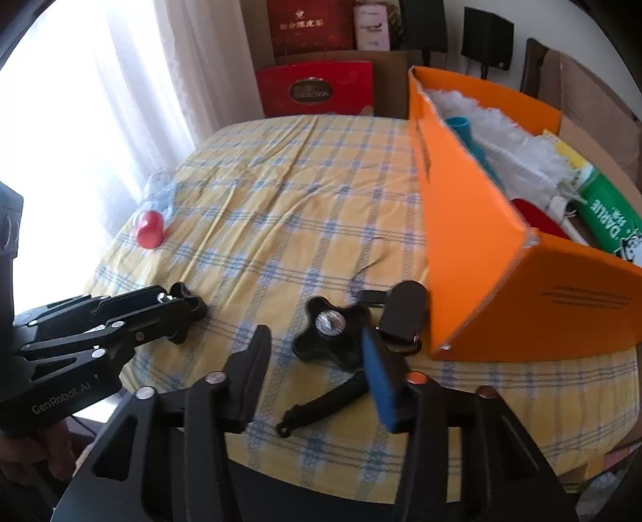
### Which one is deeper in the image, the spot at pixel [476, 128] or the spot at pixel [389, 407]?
spot at pixel [476, 128]

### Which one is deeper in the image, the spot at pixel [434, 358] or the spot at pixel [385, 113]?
spot at pixel [385, 113]

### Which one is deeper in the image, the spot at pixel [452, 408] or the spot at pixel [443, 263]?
spot at pixel [443, 263]

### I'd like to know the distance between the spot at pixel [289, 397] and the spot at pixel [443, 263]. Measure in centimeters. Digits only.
10.0

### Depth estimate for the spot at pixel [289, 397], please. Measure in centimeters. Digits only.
10.9

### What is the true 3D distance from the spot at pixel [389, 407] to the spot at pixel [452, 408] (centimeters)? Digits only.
2.1

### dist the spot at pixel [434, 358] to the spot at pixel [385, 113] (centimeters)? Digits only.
70.2

